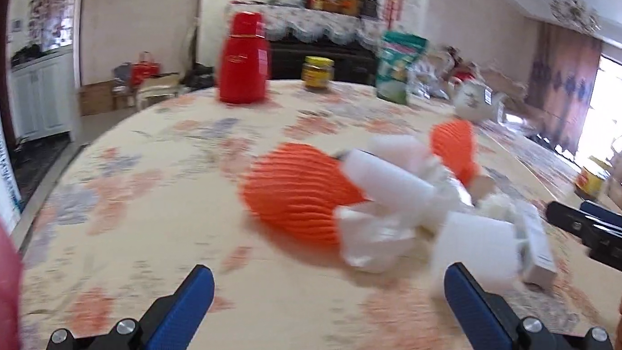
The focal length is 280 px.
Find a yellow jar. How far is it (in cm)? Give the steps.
Position in the image: (317, 72)
Edge pixels: (301, 73), (333, 74)
Apparent span = √((333 − 301)² + (74 − 73)²) = 32 px
True span ≈ 9.9 cm
Distance = focal length × true span / apparent span = 280 × 9.9 / 32 = 86.6 cm
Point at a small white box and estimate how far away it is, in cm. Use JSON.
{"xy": [537, 249], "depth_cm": 24.7}
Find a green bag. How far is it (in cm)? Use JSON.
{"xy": [399, 67], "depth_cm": 83.1}
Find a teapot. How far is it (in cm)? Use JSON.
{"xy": [474, 101], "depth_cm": 79.5}
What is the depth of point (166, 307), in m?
0.075
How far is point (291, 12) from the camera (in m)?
2.152
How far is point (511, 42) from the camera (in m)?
3.963
